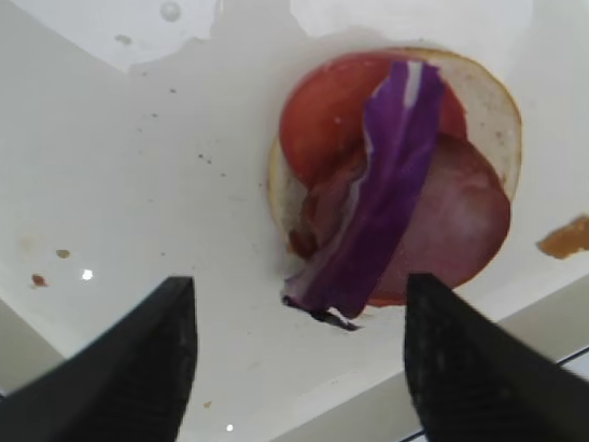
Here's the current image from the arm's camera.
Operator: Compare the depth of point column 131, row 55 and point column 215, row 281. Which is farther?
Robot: Point column 215, row 281.
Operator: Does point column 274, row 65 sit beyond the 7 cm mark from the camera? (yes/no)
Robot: Yes
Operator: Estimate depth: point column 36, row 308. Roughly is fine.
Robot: 21 cm.
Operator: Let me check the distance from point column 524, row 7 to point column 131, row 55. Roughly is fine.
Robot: Estimated: 13 cm.
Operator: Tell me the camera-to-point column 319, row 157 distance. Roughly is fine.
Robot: About 16 cm from the camera.
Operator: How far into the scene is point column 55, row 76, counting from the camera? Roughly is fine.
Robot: That's 17 cm.
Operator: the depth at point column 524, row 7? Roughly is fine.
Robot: About 17 cm.
